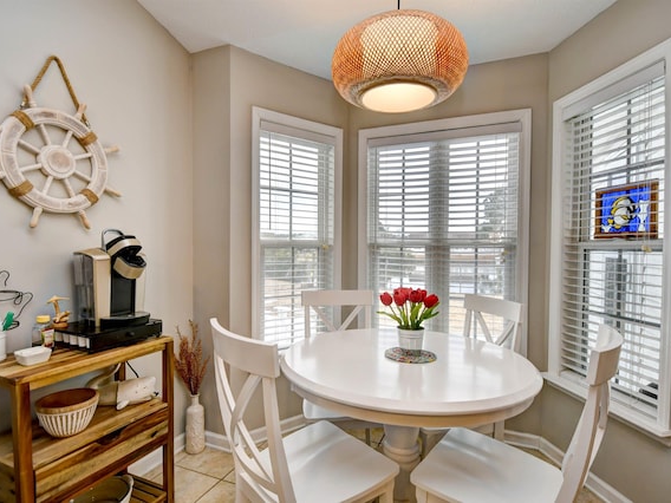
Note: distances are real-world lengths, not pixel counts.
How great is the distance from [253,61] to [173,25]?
1.64ft

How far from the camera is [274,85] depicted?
8.54ft

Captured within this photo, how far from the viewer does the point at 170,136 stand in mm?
2360

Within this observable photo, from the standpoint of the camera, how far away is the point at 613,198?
6.51ft

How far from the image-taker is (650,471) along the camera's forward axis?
1.73 metres

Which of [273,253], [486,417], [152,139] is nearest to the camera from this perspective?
[486,417]

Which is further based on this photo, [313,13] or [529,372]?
[313,13]

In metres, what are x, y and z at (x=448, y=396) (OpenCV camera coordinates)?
(0.39, 0.50, 1.31)

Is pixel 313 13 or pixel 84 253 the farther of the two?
pixel 313 13

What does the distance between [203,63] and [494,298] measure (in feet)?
7.91

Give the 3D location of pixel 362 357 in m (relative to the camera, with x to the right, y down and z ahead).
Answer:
(0.12, 0.49, 1.76)

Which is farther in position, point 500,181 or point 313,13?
point 500,181

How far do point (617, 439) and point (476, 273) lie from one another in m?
1.17

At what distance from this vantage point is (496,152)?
2.58m

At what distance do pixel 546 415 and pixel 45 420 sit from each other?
2702 mm

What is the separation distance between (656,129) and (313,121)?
1992 millimetres

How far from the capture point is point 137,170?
7.07 ft

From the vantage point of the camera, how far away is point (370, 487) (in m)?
1.34

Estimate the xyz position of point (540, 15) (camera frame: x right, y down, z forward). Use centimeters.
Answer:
(113, -130, 210)

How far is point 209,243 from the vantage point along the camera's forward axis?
2468mm

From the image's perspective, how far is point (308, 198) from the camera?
9.25ft

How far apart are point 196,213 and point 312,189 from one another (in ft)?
2.76

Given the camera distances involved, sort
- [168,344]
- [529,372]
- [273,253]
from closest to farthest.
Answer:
[529,372] < [168,344] < [273,253]
